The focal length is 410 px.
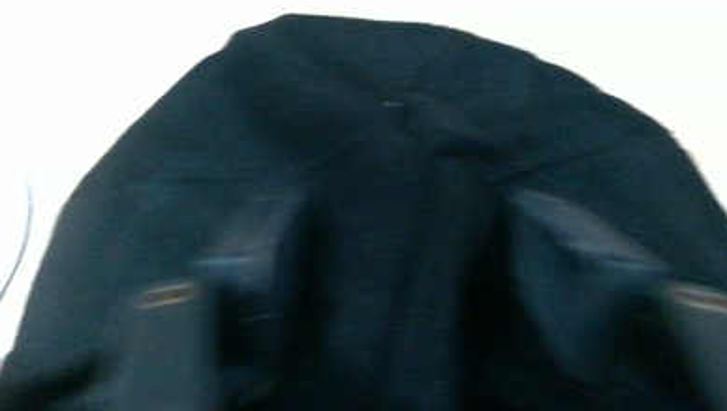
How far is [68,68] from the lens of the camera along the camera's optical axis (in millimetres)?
223

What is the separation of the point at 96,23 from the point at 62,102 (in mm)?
56

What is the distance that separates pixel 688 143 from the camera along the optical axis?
18.2 cm

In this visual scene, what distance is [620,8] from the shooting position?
8.48 inches

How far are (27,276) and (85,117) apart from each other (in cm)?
8.3

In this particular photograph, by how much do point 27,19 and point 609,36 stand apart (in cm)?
32.9

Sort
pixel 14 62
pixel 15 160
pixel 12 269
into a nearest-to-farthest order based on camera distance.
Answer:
pixel 12 269 → pixel 15 160 → pixel 14 62

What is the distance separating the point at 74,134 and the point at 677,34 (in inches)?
12.31

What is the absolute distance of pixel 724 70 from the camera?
0.196 m

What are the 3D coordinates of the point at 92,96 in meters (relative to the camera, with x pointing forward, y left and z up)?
(0.215, 0.143, 0.058)

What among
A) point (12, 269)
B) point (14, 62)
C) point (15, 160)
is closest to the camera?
point (12, 269)

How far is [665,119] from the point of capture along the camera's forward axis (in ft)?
0.617

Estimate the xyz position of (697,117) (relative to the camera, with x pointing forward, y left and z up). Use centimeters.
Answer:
(18.6, -15.5, 4.1)

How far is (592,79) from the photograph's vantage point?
0.661ft

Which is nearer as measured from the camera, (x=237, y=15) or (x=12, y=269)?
(x=12, y=269)

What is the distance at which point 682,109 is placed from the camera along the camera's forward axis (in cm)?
18.9

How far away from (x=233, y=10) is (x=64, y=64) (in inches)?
3.84

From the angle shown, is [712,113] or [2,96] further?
[2,96]

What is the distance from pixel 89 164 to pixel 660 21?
300mm

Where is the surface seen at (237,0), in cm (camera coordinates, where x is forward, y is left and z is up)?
(23.7, 7.4, 12.0)

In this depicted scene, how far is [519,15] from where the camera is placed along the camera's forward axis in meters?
0.220

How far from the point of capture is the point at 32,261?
0.591 ft

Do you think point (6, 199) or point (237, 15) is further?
point (237, 15)
